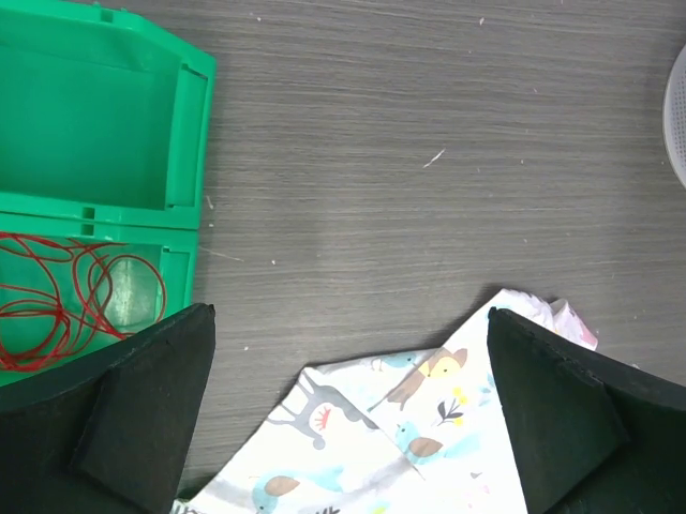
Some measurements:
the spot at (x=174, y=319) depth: 12.6 cm
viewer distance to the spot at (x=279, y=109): 36.5 cm
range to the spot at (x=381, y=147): 38.3 cm
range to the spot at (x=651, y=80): 42.4 cm
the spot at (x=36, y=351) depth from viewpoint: 34.4 cm
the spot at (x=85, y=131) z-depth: 33.9 cm
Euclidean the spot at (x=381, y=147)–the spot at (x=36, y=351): 30.5 cm
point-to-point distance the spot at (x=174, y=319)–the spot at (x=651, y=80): 48.5 cm
